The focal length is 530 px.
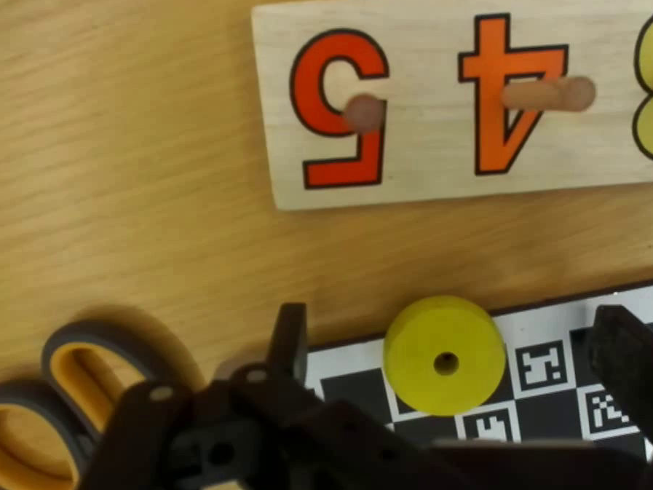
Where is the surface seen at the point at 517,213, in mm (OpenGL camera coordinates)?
(57, 9, -157)

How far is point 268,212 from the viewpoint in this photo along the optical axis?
6.29 inches

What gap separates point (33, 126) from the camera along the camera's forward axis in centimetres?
15.6

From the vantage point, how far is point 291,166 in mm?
149

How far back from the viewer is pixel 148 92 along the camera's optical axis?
0.151 m

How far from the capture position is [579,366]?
16.6 centimetres

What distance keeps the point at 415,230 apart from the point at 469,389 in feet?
0.167

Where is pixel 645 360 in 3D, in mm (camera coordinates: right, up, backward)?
(79, -28, -128)

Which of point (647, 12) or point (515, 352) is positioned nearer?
point (647, 12)

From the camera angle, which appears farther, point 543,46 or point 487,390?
point 487,390

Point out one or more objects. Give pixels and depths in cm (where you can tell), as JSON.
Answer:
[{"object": "yellow ring", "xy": [443, 330]}, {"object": "checkered board", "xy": [548, 363], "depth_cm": 16.6}]

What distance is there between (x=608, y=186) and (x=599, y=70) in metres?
0.035

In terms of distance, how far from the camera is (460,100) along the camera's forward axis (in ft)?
0.462

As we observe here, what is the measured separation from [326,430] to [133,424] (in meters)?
0.037

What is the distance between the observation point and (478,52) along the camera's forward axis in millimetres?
137

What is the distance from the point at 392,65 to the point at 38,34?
9.6 centimetres

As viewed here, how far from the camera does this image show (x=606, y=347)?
0.149 m
